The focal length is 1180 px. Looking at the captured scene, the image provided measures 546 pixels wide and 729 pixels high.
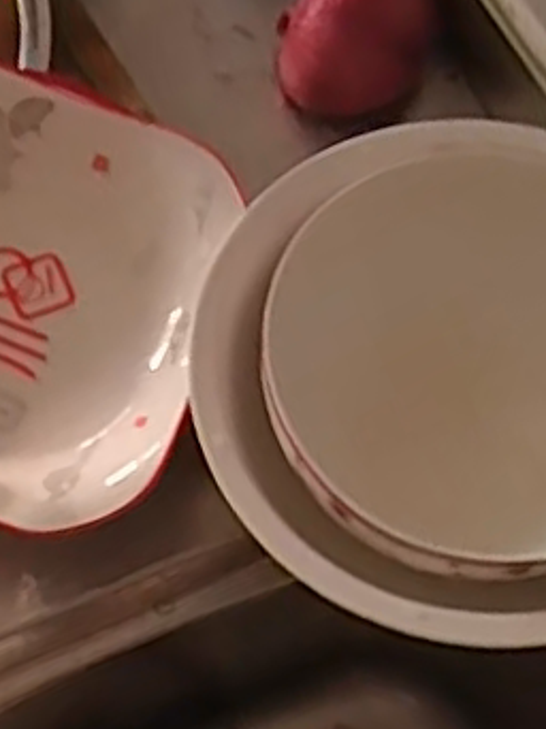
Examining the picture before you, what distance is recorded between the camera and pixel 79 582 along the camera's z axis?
518mm

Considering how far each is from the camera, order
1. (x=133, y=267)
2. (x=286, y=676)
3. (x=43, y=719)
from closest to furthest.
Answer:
(x=133, y=267)
(x=43, y=719)
(x=286, y=676)

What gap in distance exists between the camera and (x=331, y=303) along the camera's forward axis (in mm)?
511

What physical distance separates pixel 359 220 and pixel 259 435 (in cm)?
10.2

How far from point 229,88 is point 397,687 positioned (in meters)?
0.344

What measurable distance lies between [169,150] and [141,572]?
189 millimetres

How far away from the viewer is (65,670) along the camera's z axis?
0.521m

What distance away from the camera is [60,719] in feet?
1.987

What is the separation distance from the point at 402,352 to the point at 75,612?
183 millimetres

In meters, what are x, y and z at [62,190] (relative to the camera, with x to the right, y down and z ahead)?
(-0.096, -0.079, 0.540)

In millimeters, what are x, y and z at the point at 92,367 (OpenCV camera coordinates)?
(-80, 1, 519)

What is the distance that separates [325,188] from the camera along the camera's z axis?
0.511 metres

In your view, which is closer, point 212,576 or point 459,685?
point 212,576

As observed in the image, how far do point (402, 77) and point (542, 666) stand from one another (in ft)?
1.085

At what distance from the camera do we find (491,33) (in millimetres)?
621

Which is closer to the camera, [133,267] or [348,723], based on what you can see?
[133,267]

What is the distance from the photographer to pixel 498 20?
606mm

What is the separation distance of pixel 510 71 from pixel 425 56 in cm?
4.3

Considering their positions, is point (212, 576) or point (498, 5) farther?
point (498, 5)

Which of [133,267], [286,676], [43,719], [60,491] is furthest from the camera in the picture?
[286,676]

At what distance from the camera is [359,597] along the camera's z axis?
0.447 meters

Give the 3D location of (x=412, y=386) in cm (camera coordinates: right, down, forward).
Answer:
(5.9, 1.0, 51.4)

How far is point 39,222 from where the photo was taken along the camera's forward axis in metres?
0.540
